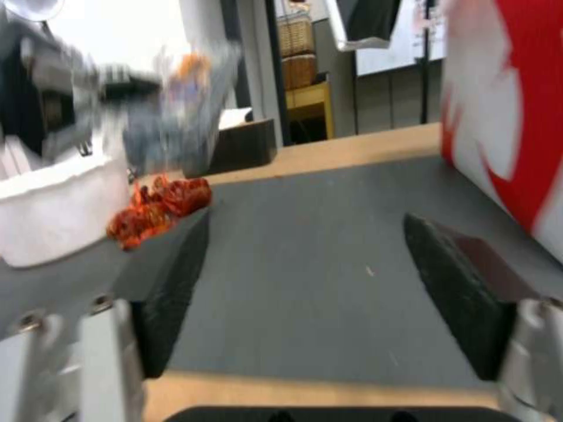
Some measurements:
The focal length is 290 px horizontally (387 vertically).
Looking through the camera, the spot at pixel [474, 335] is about 0.091 m away.
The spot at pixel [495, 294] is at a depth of 0.081 m.
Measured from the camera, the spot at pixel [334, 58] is 2.507 m away.
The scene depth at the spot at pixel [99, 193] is 0.442 m.
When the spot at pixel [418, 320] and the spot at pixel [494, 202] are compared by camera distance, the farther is the spot at pixel [494, 202].
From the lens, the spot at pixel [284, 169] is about 0.596 m away.
